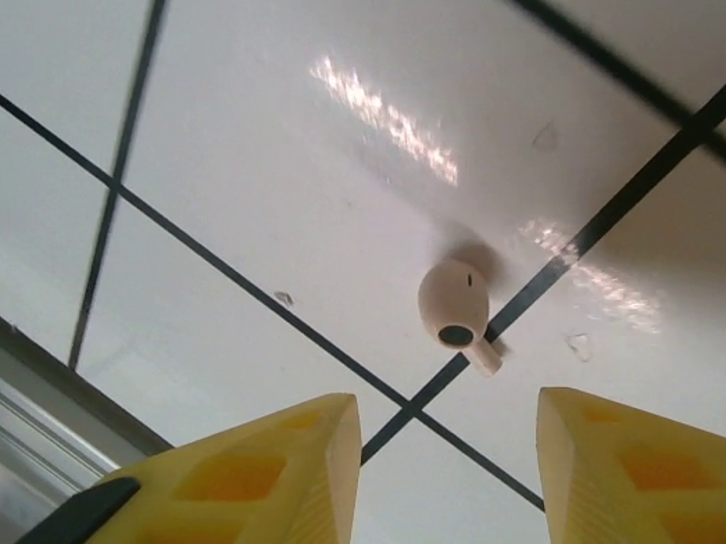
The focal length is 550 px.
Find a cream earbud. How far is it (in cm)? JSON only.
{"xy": [456, 310], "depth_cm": 10.8}
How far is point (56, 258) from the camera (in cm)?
17.2
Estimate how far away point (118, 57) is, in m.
0.125
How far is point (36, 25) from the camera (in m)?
0.129
